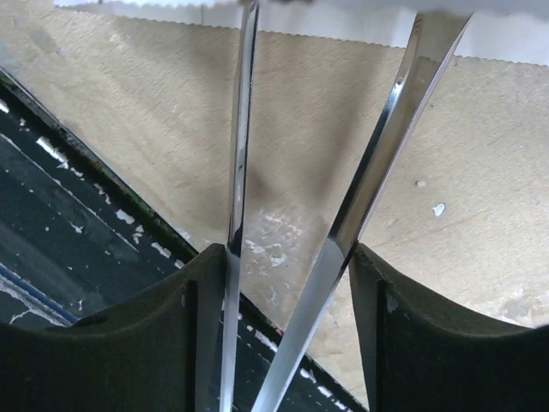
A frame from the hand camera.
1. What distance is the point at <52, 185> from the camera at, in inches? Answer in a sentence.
From the viewpoint of this photo, the point at <52, 185> is 5.8 in away.
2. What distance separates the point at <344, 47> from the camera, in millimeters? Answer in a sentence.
The distance from the camera to the point at <344, 47> is 129 mm.
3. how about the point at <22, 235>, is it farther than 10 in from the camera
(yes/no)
no
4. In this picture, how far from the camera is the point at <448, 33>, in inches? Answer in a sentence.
In camera coordinates, the point at <448, 33> has a depth of 4.9 in.
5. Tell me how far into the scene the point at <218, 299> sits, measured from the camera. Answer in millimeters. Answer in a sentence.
The distance from the camera to the point at <218, 299> is 130 mm.
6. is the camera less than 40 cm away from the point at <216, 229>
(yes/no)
yes
